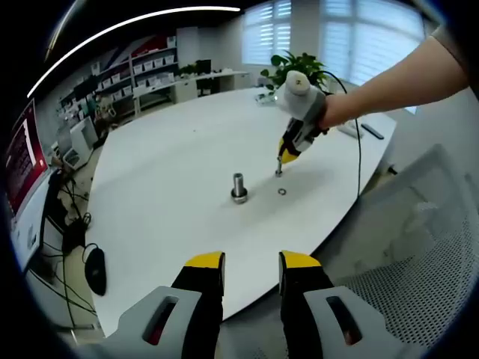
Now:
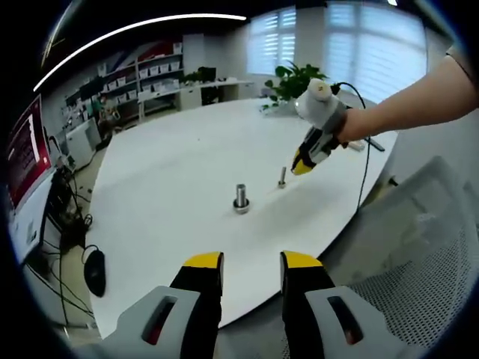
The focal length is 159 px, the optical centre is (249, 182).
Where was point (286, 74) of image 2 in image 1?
[282, 63]
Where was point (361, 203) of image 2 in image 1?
[360, 191]
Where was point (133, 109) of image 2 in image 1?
[129, 105]
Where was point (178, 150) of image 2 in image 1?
[174, 143]
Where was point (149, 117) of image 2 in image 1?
[145, 111]
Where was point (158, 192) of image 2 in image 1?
[155, 186]
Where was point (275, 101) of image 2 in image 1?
[272, 90]
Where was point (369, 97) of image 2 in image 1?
hidden
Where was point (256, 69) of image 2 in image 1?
[251, 59]
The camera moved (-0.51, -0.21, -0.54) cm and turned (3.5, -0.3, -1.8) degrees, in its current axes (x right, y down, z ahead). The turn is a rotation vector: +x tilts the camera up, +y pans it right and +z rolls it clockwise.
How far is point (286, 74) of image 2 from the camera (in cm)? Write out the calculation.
Match in image 1: (282, 63)
Lens distortion: too large to triangulate
Estimated depth ≈ 83.0 cm
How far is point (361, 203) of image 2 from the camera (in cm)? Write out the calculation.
Match in image 1: (360, 191)
Lens distortion: too large to triangulate
Estimated depth ≈ 36.5 cm
